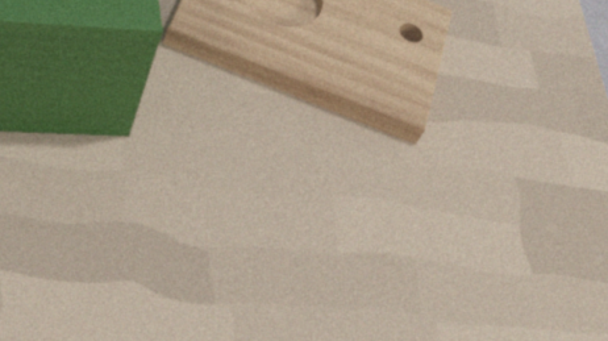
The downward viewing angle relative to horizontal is 51°.
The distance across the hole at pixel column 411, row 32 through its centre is 0.8 cm.
